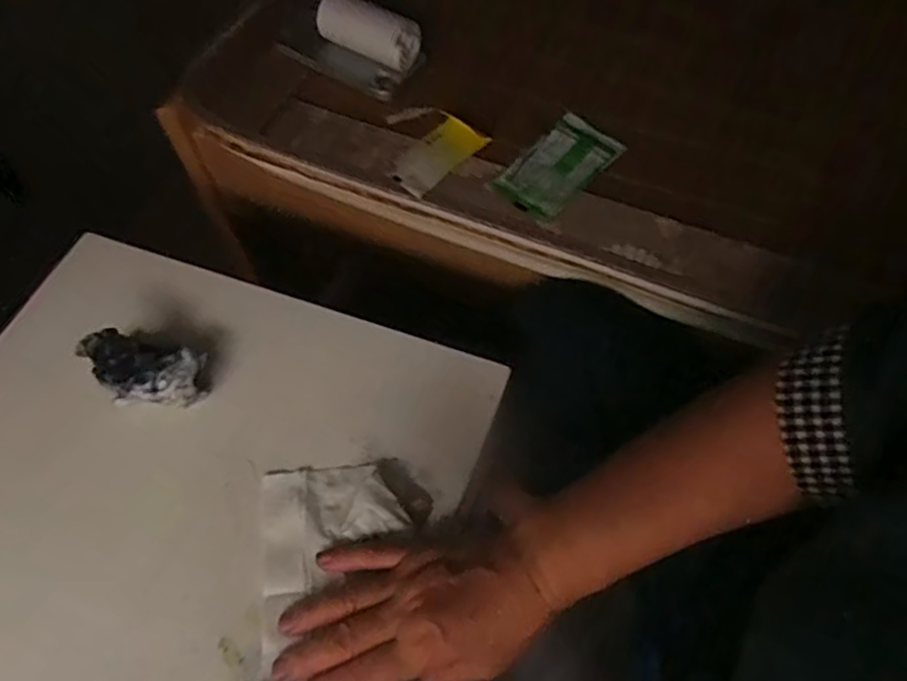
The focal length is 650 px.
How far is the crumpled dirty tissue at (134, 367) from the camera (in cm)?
45.5
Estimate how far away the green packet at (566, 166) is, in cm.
57.7
